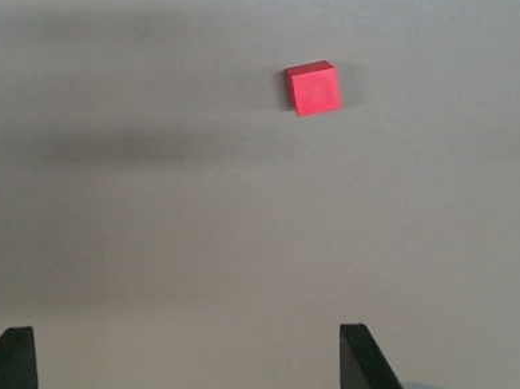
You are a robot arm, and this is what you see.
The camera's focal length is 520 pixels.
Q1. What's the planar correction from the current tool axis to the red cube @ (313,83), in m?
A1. Move the gripper 0.087 m to the right and 0.080 m up.

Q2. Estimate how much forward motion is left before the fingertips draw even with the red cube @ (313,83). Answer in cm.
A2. 26.7 cm in the pointing direction.

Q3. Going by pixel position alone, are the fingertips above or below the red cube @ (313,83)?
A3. In the picture, the fingertips are below the red cube @ (313,83).

